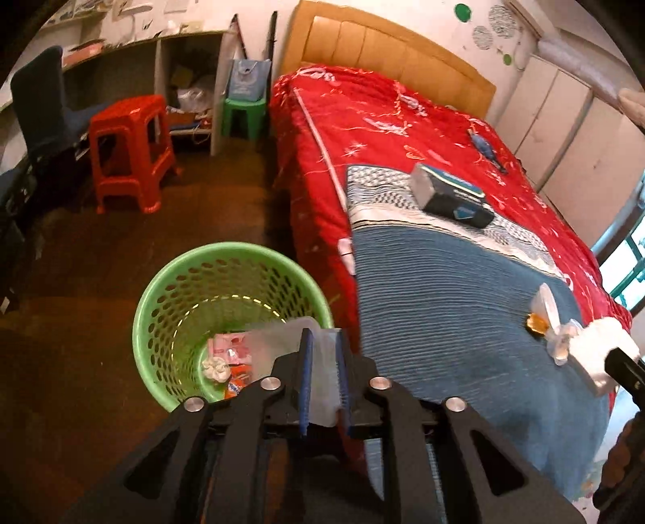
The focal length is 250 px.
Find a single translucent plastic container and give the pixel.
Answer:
(318, 355)

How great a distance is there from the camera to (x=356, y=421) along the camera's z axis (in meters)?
0.062

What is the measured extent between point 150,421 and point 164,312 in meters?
0.435

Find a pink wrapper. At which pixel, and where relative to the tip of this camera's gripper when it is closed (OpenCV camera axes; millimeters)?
(234,346), offset (-177, 111, 335)

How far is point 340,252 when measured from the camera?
0.341 meters

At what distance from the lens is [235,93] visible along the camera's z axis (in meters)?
1.199

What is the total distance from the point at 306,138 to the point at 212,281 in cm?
42.8

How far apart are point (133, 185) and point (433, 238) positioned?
1087 millimetres

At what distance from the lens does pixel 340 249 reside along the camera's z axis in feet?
1.125

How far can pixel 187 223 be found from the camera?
2.959ft

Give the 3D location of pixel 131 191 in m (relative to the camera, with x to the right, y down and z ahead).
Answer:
(-0.807, -0.351, 0.783)

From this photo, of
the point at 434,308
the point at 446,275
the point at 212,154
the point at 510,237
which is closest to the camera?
the point at 434,308

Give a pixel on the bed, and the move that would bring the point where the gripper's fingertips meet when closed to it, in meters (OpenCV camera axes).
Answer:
(403,120), offset (0.340, -0.675, 0.723)

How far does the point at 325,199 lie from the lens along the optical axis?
416mm

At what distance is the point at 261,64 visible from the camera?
1.080 metres

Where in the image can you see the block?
(600, 355)

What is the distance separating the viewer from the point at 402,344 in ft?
0.795

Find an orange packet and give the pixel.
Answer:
(238, 382)

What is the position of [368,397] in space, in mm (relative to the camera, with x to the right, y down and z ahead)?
(15, 40, 73)

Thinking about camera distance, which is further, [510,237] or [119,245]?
[119,245]

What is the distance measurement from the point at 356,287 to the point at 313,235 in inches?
8.54

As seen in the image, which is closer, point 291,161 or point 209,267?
point 209,267

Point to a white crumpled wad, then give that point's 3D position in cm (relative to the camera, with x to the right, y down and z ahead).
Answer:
(215,369), at (-20.4, 18.3, 42.2)
